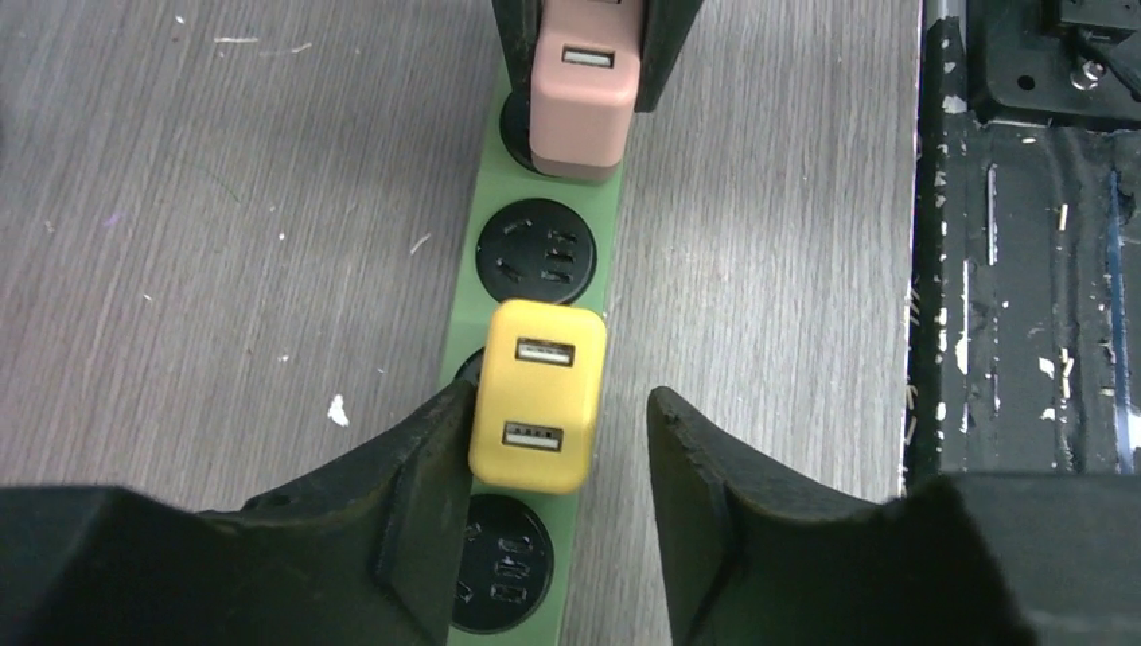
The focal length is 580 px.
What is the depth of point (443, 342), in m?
0.202
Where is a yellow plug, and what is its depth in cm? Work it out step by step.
Pixel: (544, 353)
Edge pixels: (525, 489), (551, 305)
Size in the image = √((551 - 525)² + (489 - 305)²) = 186 px
Actual size ≈ 4.0 cm
Distance from the camera = focal length × actual size / size in the image = 580 × 4.0 / 186 = 12.5 cm
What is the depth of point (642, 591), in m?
0.186
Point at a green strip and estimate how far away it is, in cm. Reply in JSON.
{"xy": [509, 182], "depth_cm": 18.1}
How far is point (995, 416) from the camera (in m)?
0.196
